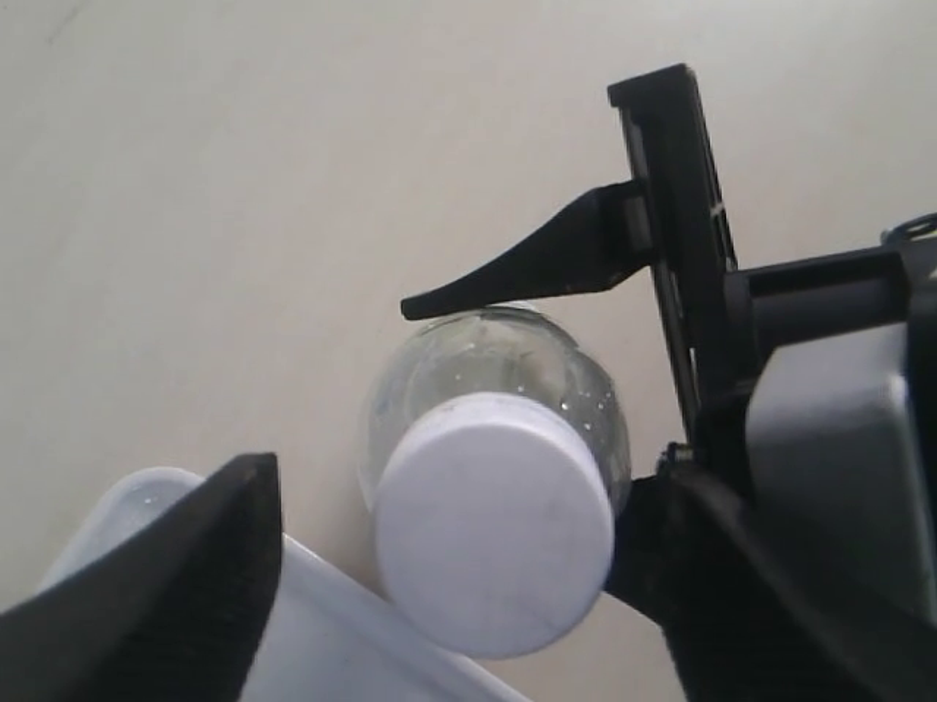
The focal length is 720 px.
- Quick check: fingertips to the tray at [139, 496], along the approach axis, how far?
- ~18.2 cm.
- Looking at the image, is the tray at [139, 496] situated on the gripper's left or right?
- Left.
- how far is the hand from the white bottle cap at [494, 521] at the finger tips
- ~0.7 cm.
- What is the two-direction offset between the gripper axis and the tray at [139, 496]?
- 15.1 cm to the left, 12.1 cm down.
